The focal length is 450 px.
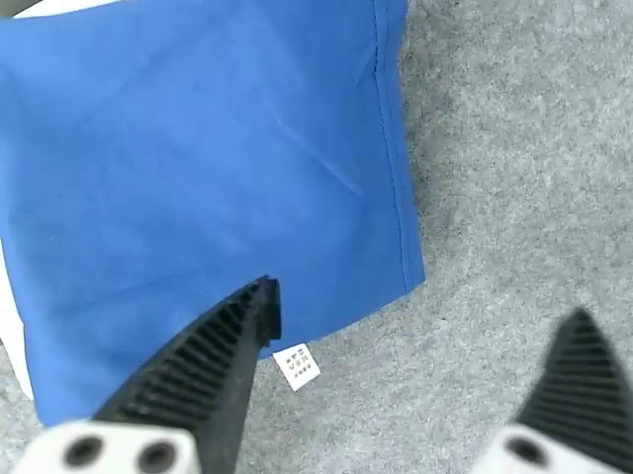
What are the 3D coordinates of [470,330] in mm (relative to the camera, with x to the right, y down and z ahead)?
(94, 59, 266)

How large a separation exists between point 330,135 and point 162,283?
0.120 metres

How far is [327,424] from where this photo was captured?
0.280 m

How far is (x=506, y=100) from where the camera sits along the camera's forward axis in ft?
0.774

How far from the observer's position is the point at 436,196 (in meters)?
0.246

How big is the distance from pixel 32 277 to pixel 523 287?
270mm

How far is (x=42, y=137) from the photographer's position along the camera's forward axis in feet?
0.739

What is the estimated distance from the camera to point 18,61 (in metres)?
0.217

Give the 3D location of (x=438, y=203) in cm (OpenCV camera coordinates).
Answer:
(7.0, -1.4, 24.7)

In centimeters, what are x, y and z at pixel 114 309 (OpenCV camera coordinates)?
(-10.7, 4.3, 24.5)

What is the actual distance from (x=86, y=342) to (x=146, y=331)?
33 millimetres

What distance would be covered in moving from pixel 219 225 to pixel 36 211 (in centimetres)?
9.3

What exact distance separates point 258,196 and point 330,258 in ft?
0.168

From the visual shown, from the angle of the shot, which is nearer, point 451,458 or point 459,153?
point 459,153

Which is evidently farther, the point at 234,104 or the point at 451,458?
the point at 451,458

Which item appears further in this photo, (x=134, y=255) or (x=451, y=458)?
(x=451, y=458)

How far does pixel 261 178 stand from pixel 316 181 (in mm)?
28

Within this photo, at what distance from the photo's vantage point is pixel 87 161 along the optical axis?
0.229 m

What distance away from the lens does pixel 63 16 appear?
212mm

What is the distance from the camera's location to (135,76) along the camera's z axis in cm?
22.0

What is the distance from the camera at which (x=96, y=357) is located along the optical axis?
24.7 cm
